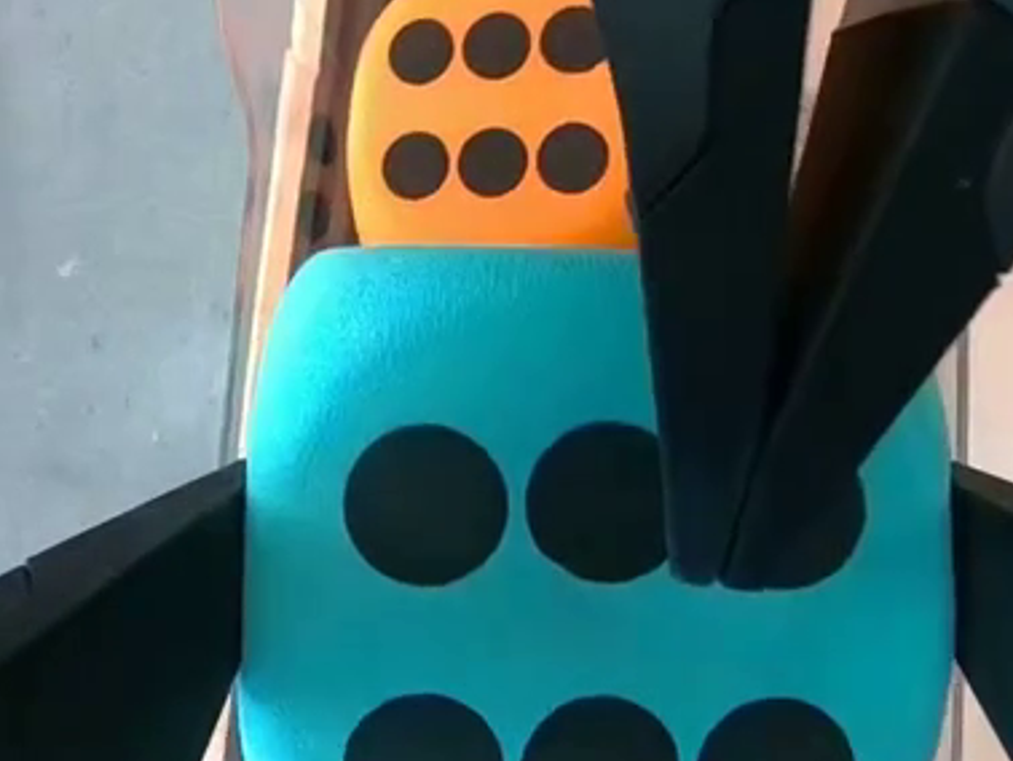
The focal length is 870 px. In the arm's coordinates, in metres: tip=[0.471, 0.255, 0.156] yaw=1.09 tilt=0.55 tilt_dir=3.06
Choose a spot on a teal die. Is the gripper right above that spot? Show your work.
Teal die: at (454, 625)
Going straight down, the gripper lands at: (597, 489)
Gap right in the picture ≈ -0.012 m
Gap up in the picture ≈ -0.014 m
Picture right, in the arm's axes = (cos(yaw), sin(yaw)) = (cos(1.09), sin(1.09)) = (0.462, 0.887)
Picture up, in the arm's axes = (-sin(yaw), cos(yaw)) = (-0.887, 0.462)
Move = gap right × picture right + gap up × picture up = -0.012 × (0.462, 0.887) + (-0.014) × (-0.887, 0.462) = (0.007, -0.017) m
Goal = tip + move = (0.471, 0.255) + (0.007, -0.017) = (0.478, 0.238) m
Length of the move = √(0.007² + (-0.017)²) = 0.018 m
Lined up (within 0.02 m)? 0.018 < 0.02, so yes
